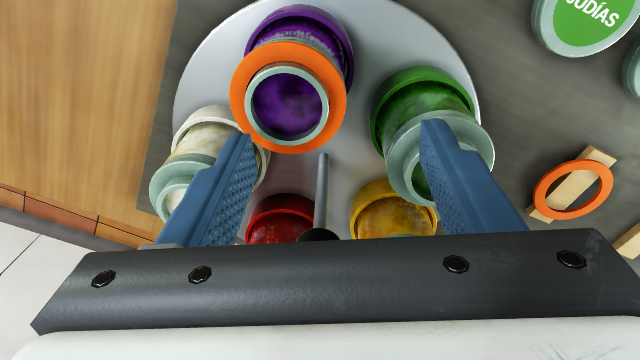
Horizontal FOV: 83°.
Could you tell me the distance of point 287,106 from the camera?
178 mm

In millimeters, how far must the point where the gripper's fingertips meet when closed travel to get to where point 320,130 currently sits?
18

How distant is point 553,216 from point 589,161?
0.053 metres

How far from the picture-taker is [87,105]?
0.288m

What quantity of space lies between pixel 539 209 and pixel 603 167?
0.053 metres

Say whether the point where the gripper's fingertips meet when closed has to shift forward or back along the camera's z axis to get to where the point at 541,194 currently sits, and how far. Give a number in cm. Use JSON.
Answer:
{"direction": "forward", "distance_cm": 12.6}

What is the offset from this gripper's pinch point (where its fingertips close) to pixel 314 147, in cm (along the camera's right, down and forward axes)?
(-1.0, -0.2, 2.7)

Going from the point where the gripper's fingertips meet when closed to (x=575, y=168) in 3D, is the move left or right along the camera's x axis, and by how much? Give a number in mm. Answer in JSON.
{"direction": "right", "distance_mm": 186}

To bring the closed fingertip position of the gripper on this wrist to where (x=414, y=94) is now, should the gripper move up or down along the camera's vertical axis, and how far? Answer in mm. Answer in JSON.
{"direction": "up", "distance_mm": 35}

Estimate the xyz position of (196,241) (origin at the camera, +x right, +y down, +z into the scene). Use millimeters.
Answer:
(-35, 17, 103)

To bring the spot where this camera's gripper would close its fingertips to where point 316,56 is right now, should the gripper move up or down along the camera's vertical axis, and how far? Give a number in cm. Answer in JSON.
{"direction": "up", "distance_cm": 4.0}

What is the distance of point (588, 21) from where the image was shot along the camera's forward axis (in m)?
0.217

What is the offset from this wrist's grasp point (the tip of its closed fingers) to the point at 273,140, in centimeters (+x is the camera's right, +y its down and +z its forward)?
(-3.0, -0.5, 1.8)

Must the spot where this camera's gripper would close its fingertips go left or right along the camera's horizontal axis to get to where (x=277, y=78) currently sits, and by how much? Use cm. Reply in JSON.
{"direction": "left", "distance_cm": 2.7}

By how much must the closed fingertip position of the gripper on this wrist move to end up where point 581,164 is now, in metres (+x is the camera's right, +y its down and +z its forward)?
(0.189, 0.004, 0.110)

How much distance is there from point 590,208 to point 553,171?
2.10 inches

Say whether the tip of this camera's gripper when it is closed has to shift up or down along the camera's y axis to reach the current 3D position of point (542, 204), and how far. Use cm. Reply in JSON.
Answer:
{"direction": "down", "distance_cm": 3.5}

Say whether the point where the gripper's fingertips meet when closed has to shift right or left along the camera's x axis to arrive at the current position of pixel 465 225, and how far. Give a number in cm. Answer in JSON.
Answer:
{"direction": "right", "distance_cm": 3.2}

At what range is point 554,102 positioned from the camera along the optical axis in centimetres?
25.9

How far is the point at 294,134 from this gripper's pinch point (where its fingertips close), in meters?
0.031
